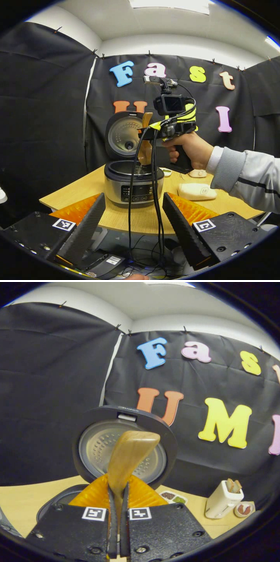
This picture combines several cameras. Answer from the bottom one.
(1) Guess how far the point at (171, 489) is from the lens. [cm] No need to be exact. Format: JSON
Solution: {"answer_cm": 65}
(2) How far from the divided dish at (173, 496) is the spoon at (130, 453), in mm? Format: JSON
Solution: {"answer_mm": 664}
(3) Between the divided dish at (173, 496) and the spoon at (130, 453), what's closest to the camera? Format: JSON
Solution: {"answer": "spoon"}
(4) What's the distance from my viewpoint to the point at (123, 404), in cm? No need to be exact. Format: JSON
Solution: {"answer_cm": 97}
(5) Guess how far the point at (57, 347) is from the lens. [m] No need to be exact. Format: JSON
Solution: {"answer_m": 0.71}
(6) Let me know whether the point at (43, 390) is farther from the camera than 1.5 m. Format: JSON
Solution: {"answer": false}
